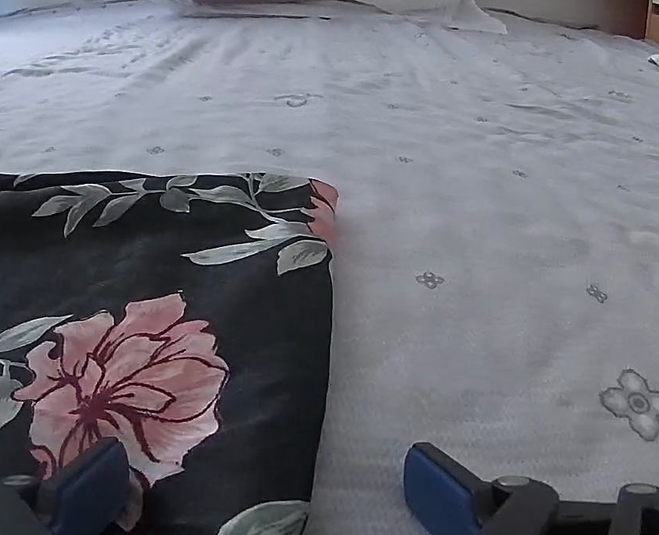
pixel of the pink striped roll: not in this picture
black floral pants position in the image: x=54, y=310
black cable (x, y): not in frame
